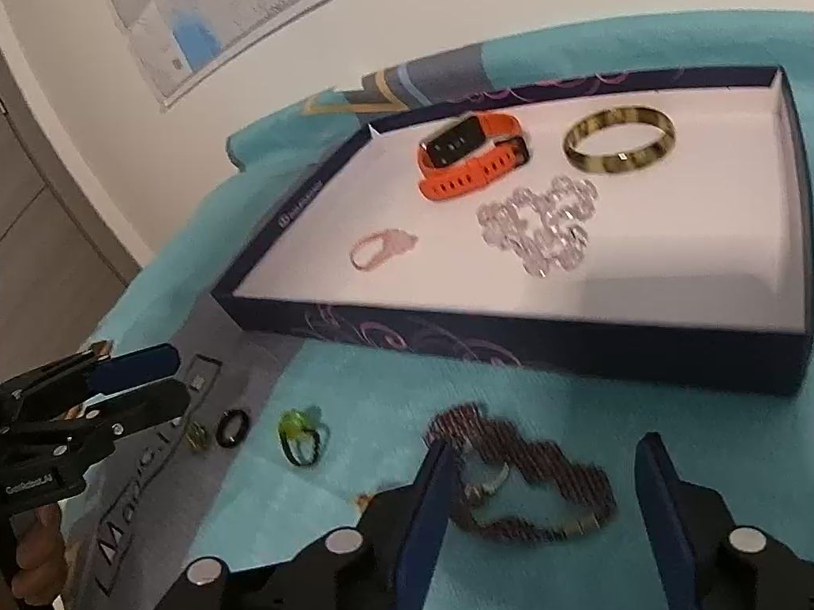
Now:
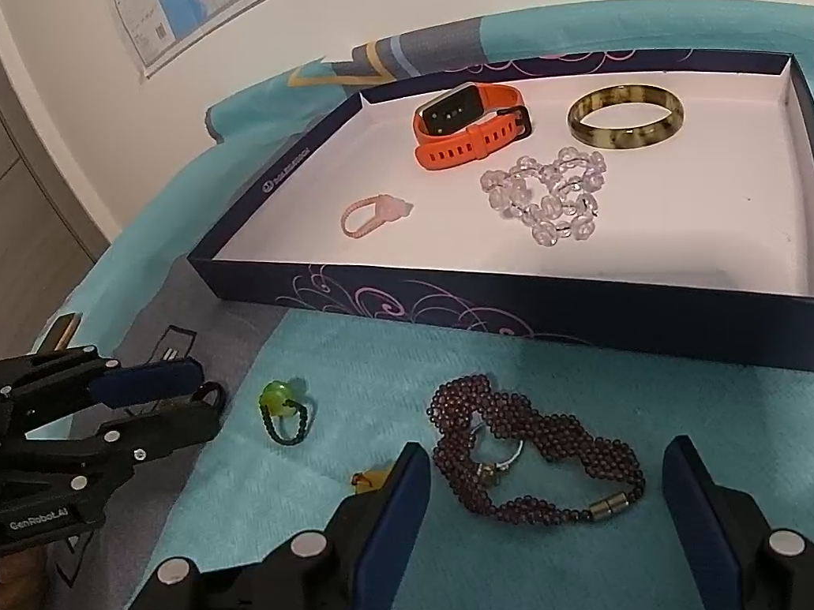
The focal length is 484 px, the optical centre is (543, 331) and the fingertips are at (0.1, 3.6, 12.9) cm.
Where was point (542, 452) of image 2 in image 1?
[524, 476]
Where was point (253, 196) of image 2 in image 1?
[270, 230]
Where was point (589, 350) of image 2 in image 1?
[572, 378]
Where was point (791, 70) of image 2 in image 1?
[781, 82]
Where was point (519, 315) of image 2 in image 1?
[507, 348]
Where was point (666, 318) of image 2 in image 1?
[636, 350]
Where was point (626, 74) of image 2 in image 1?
[620, 96]
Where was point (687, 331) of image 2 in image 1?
[657, 362]
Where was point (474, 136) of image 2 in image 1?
[473, 168]
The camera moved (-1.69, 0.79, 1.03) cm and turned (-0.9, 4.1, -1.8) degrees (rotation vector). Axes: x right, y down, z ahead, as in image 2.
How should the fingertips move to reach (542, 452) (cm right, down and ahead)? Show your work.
Same point in image 1: (524, 476)
Lens distortion: small
With the camera's turn undone = (524, 476) rotated by (0.9, -4.1, 1.8) degrees = (485, 467)
Parallax in x = 485 − 542 = -57 px
Pixels from centre = 485 − 543 = -58 px
Depth = (focal length × move right − pixels from centre × move ahead) / parallax = (484 × (-1.69) − (-58) × 1.03) / (-57) = (-817.96 − (-59.74)) / (-57) = -758.22 / (-57) = 13.3 cm
Right of the camera = (x − centre x) × depth / focal length = (542 − 543) × 13.3 / 484 = 0.0 cm
Down from the camera = (y − centre y) × depth / focal length = (452 − 331) × 13.3 / 484 = 3.3 cm
Offset = (right, down, depth) − fingertips = (0.0, 3.3, 13.3) − (0.1, 3.6, 12.9) = (-0.1, -0.3, 0.4) cm
Between the fingers? yes
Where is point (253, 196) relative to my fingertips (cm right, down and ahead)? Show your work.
Same point in image 1: (270, 230)
Lens distortion: too large to triangulate
Estimated depth ≈ 24.7 cm
Right of the camera ≈ -17.6 cm
Down from the camera ≈ -8.2 cm
Offset = (right, down, depth) − fingertips = (-17.6, -8.2, 24.7) − (0.1, 3.6, 12.9) = (-17.7, -11.8, 11.8) cm
Between the fingers? no
